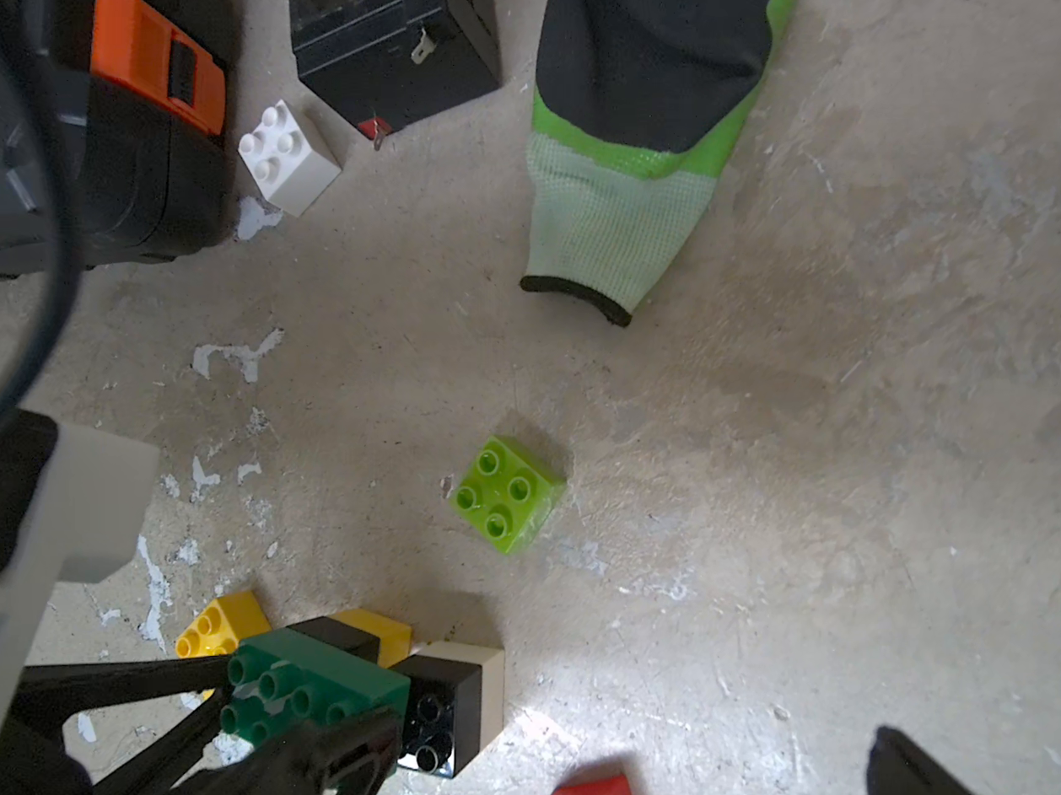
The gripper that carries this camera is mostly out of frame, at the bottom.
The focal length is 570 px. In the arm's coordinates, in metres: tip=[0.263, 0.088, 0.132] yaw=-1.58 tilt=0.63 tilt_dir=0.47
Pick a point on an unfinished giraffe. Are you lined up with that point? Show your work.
Unfinished giraffe: pixel (445, 707)
Spot straight below the gripper: (689, 614)
Error right in the image ≈ -0.080 m
Error up in the image ≈ -0.029 m
Image right, in the arm's axes = (cos(yaw), sin(yaw)) = (cos(-1.58), sin(-1.58)) = (-0.009, -1.000)
Image up, in the arm's axes = (-sin(yaw), cos(yaw)) = (1.000, -0.009)
Move = error right · image right + error up · image up = -0.080 · (-0.009, -1.000) + (-0.029) · (1.000, -0.009) = (-0.028, 0.080) m
Target = tip + move = (0.263, 0.088) + (-0.028, 0.080) = (0.235, 0.168) m
Distance to move = √((-0.028)² + 0.080²) = 0.085 m
Lined up (within 0.02 m)? 0.085 ≥ 0.02, so no
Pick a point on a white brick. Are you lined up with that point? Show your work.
White brick: pixel (286, 155)
Spot straight below the gripper: (689, 614)
Error right in the image ≈ -0.174 m
Error up in the image ≈ 0.182 m
Image right, in the arm's axes = (cos(yaw), sin(yaw)) = (cos(-1.58), sin(-1.58)) = (-0.009, -1.000)
Image up, in the arm's axes = (-sin(yaw), cos(yaw)) = (1.000, -0.009)
Move = error right · image right + error up · image up = -0.174 · (-0.009, -1.000) + 0.182 · (1.000, -0.009) = (0.184, 0.172) m
Target = tip + move = (0.263, 0.088) + (0.184, 0.172) = (0.447, 0.260) m
Distance to move = √(0.184² + 0.172²) = 0.252 m
Lined up (within 0.02 m)? 0.252 ≥ 0.02, so no
